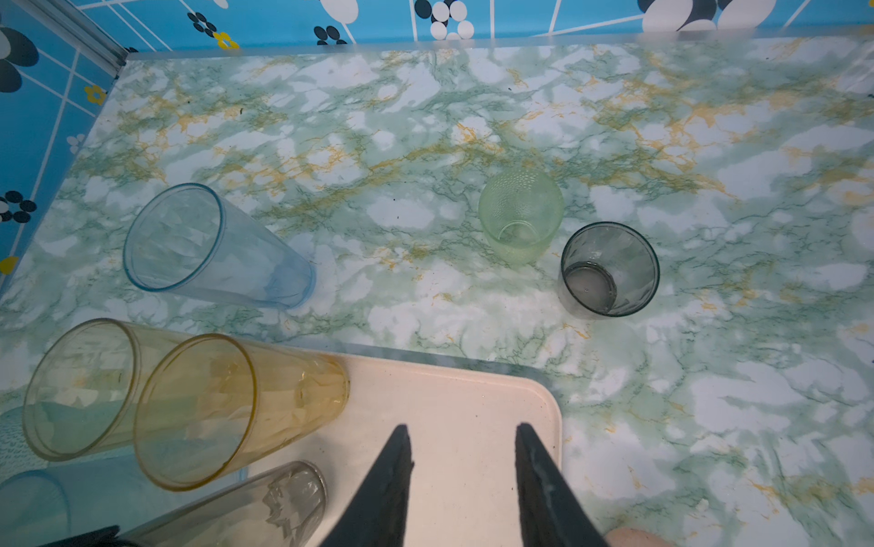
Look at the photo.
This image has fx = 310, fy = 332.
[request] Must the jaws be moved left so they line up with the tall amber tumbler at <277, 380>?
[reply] yes
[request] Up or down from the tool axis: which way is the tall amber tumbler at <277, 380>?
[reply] Move down.
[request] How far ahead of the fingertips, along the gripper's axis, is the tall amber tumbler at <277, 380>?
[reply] Close to 8.7 cm.
